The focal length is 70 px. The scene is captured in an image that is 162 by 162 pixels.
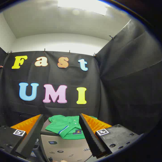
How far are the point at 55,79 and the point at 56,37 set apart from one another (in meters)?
1.48

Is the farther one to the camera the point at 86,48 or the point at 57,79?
the point at 86,48

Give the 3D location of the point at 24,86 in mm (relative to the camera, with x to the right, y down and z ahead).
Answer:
(-815, 95, 837)

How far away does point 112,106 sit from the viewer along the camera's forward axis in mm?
929

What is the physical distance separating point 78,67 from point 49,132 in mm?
1201

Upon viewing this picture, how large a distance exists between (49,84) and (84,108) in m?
0.67

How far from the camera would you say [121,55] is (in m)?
0.81

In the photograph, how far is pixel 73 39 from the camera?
5.603 ft

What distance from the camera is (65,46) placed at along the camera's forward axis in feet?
4.90

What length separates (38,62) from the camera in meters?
1.07

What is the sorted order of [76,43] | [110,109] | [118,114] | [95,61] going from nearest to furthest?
1. [118,114]
2. [110,109]
3. [95,61]
4. [76,43]

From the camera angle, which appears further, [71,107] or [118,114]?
[71,107]

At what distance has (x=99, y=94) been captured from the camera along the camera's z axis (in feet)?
3.88

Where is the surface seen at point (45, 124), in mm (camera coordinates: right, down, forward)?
(-186, 294, 318)

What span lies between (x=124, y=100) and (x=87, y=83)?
674 mm

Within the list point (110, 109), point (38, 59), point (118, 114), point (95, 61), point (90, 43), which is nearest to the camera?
point (118, 114)

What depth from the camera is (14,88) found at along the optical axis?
757 mm

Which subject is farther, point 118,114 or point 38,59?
point 38,59

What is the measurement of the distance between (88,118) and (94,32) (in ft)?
8.44

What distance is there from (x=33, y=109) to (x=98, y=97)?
1.00m

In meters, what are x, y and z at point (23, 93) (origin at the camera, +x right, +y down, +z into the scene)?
(-0.800, 0.203, 0.801)

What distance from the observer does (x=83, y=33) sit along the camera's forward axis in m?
1.88

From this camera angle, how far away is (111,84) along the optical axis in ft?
3.31
